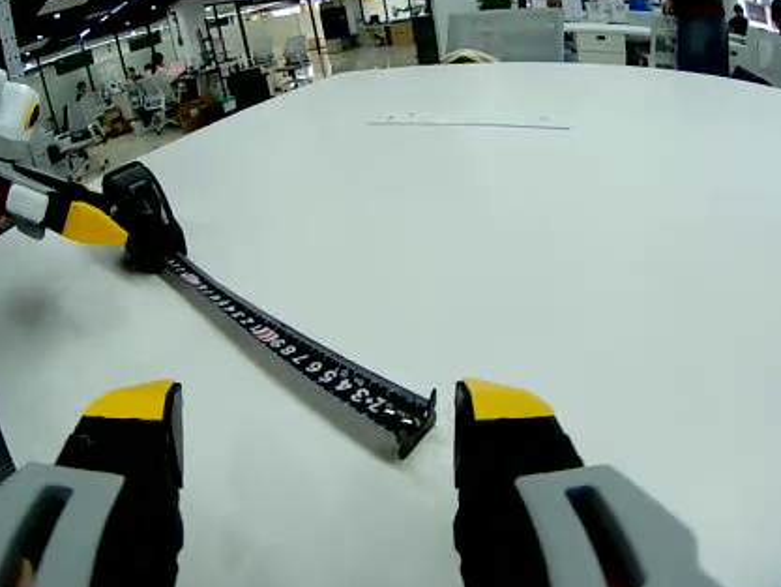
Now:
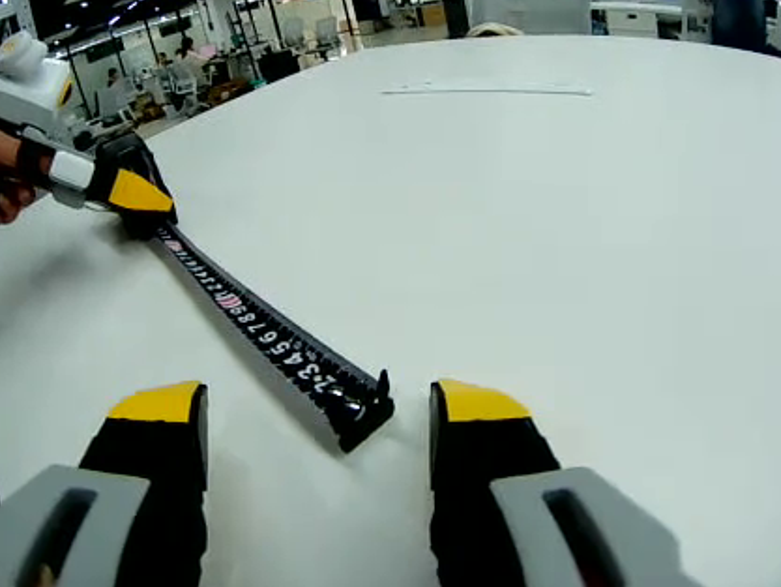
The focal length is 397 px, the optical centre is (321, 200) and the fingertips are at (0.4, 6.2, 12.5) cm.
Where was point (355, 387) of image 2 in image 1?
[405, 405]
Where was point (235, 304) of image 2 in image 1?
[272, 338]
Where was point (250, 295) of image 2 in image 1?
[285, 328]
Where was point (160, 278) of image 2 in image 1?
[181, 311]
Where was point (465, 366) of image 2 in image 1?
[485, 371]
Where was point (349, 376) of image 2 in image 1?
[398, 396]
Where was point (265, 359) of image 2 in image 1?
[317, 387]
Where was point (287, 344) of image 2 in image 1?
[334, 372]
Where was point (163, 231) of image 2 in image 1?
[176, 264]
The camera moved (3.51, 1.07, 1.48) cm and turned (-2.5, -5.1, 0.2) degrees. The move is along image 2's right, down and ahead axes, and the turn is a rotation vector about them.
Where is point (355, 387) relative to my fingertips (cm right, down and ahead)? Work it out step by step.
Same point in image 1: (405, 405)
Lens distortion: too large to triangulate
Estimated depth ~ 12.5 cm
Right of the camera ~ 1.2 cm
Down from the camera ~ 6.4 cm
From the fingertips = (right, down, depth) - fingertips = (1.2, 6.4, 12.5) - (0.4, 6.2, 12.5) = (0.8, 0.2, 0.0) cm
Between the fingers? yes
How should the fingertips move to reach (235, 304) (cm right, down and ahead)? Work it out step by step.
Same point in image 1: (272, 338)
Lens distortion: small
Corrected for the turn = (272, 338) rotated by (2.5, 5.1, -0.2) degrees = (308, 318)
Parallax in x = 308 - 235 = 73 px
Pixels from centre = 308 - 321 = -13 px
Depth = (focal length * move right - pixels from centre * move ahead) / parallax = (397 * 3.51 - (-13) * 1.48) / 73 = (1393.47 - (-19.24)) / 73 = 1412.71 / 73 = 19.4 cm
Right of the camera ~ -4.4 cm
Down from the camera ~ 5.3 cm
From the fingertips = (right, down, depth) - fingertips = (-4.4, 5.3, 19.4) - (0.4, 6.2, 12.5) = (-4.8, -0.9, 6.9) cm
Between the fingers? no
